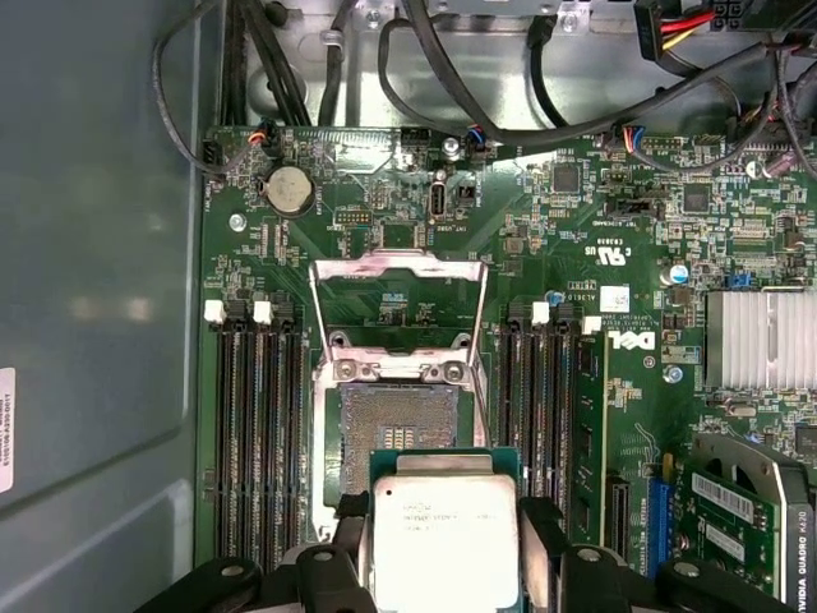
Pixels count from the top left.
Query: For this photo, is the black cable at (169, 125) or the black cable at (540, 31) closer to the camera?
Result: Pretty sure it's the black cable at (169, 125).
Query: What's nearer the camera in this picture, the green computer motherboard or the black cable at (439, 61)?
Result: The black cable is closer.
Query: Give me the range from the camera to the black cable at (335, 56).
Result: Looks like 24.1 cm.
